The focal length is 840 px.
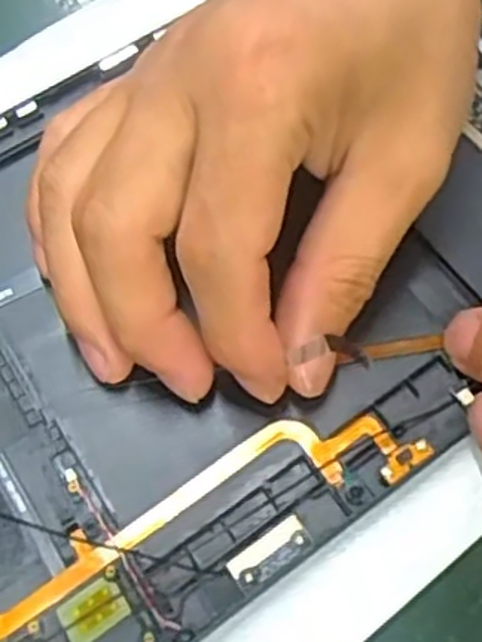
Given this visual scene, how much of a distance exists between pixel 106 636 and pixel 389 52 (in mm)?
149

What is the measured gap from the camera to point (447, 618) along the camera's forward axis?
0.208 metres

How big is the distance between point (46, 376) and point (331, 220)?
86 mm

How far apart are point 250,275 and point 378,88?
0.176 feet

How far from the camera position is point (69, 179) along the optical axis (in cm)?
20.3

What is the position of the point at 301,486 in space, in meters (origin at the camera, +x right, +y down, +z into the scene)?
(0.014, 0.039, 0.217)

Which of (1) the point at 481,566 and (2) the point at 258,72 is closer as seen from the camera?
(2) the point at 258,72

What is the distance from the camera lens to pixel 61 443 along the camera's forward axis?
22.0 cm

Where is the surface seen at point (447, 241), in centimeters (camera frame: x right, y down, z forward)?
(5.8, -2.3, 24.4)

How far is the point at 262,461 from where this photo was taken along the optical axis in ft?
0.722

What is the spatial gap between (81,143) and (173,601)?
11.1 centimetres

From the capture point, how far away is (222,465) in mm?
221

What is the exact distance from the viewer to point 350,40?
187 mm

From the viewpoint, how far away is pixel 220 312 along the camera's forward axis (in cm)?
19.4

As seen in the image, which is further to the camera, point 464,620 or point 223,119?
point 464,620

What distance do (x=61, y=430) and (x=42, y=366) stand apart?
19 mm

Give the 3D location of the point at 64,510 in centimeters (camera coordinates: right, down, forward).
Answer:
(-4.3, 4.5, 21.3)

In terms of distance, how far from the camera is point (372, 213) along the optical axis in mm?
207

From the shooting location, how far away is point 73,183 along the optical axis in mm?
202

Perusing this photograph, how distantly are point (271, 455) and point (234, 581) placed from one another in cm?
3.1
